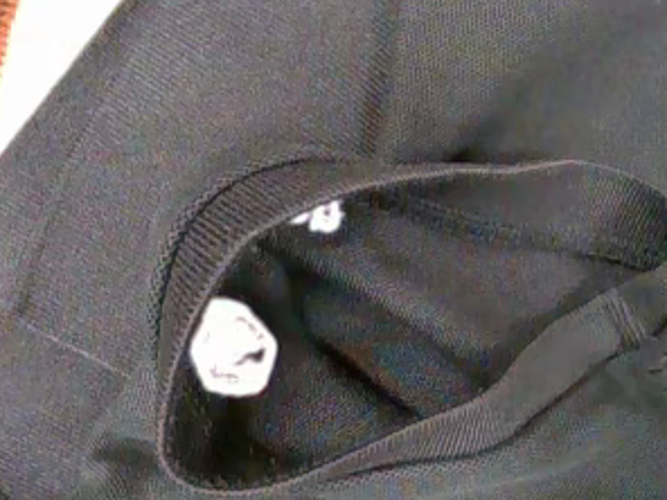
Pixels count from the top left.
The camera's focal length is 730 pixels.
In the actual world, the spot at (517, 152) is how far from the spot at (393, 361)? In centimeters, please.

~6 centimeters

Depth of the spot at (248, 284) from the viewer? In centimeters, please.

14 centimeters.

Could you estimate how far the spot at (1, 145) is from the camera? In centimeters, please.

I'd say 17 centimeters.

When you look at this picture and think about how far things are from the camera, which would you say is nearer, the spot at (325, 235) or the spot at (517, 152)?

That would be the spot at (325, 235).

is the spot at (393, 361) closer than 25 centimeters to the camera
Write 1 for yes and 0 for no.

1

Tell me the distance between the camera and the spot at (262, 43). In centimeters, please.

It's about 16 centimeters away.

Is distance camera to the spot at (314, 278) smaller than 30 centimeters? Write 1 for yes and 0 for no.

1

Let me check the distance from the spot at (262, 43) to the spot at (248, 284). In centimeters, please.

Estimated: 5 centimeters.

